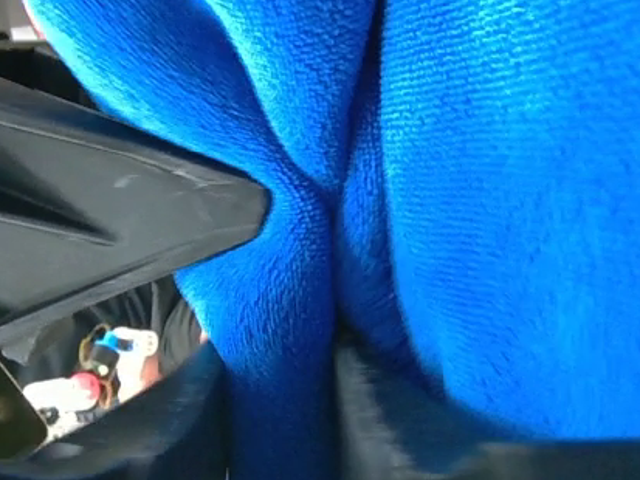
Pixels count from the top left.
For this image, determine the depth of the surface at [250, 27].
9.2 centimetres.
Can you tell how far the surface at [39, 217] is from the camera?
Around 12.6 centimetres.
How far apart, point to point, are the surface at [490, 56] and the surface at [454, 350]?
That's roughly 4.7 centimetres.
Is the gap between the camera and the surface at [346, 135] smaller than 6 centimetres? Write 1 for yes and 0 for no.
0
